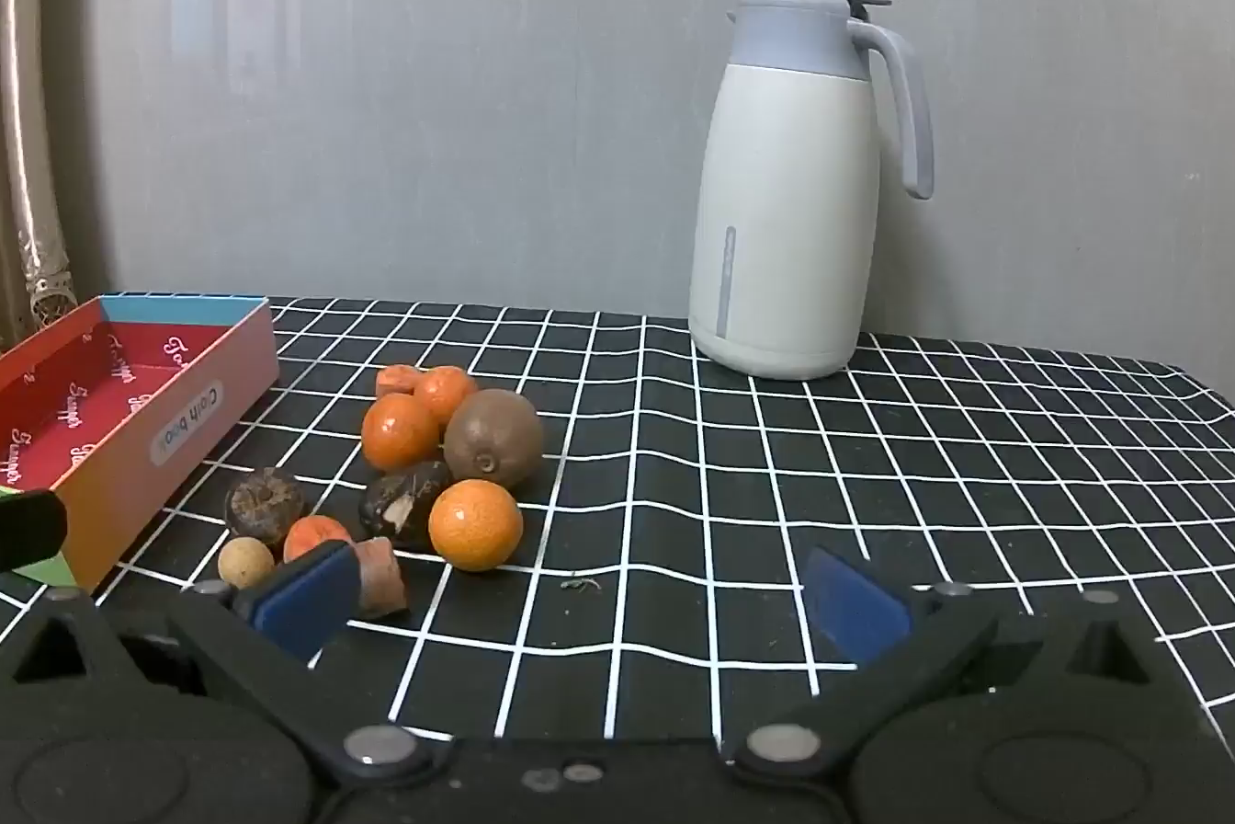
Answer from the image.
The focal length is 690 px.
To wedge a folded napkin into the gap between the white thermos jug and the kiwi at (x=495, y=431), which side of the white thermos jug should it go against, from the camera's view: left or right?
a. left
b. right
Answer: a
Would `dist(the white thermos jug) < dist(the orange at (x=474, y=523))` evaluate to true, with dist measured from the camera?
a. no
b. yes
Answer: a
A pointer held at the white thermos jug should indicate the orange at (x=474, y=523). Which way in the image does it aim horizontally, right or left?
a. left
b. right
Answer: a
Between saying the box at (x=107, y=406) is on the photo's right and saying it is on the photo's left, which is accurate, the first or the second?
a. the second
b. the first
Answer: a
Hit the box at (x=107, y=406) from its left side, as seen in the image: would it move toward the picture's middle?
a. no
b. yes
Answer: b
